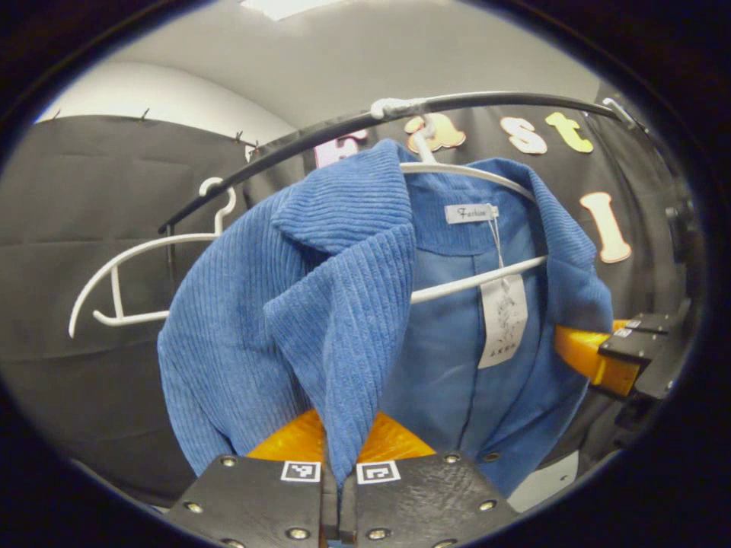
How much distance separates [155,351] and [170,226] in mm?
616

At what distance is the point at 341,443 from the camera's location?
7.4 cm

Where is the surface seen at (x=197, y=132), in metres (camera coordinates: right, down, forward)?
(-0.905, -0.919, 0.894)

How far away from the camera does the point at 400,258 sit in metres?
0.104

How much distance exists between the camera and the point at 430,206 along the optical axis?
193mm

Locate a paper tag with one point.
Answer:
(502, 320)

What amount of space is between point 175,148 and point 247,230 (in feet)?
4.170

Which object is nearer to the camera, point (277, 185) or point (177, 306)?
point (177, 306)

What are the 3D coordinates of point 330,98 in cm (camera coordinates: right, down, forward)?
(-31.3, -224.6, 204.0)

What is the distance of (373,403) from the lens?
0.086m

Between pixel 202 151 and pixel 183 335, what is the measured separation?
1.359 meters

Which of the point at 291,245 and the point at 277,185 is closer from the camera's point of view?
the point at 291,245

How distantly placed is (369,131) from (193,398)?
123.4cm

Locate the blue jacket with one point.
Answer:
(279, 320)

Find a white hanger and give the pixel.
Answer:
(462,171)

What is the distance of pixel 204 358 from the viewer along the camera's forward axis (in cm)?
10.4

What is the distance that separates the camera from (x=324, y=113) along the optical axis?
7.591 ft

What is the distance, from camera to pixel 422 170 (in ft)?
0.575

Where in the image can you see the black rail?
(508,99)

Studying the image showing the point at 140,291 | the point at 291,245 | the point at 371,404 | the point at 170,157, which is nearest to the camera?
the point at 371,404

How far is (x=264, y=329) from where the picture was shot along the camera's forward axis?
12.0 centimetres
